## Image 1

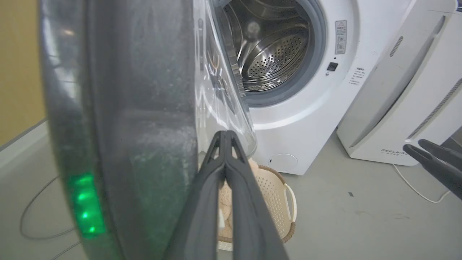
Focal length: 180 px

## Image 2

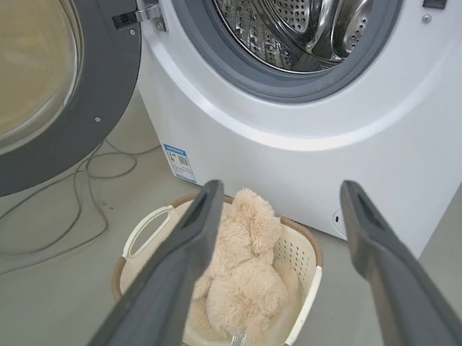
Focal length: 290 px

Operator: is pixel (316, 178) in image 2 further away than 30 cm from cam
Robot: Yep.
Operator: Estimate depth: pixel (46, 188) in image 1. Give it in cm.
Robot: 59.4 cm.
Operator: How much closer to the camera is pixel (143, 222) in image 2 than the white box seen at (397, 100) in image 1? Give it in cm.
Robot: 15.3 cm.
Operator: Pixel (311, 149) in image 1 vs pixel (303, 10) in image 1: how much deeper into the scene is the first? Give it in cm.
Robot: 23.1 cm.
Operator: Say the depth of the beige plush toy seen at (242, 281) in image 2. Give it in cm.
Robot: 46.1 cm.
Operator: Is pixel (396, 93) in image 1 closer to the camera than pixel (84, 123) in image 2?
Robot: Nope.
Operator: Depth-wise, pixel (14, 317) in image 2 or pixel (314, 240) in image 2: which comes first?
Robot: Pixel (314, 240) in image 2.
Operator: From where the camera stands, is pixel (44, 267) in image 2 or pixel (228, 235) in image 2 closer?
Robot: Pixel (228, 235) in image 2.
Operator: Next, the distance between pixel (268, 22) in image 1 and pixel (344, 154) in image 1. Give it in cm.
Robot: 75.8 cm.
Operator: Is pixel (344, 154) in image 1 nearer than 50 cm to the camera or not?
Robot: Nope.
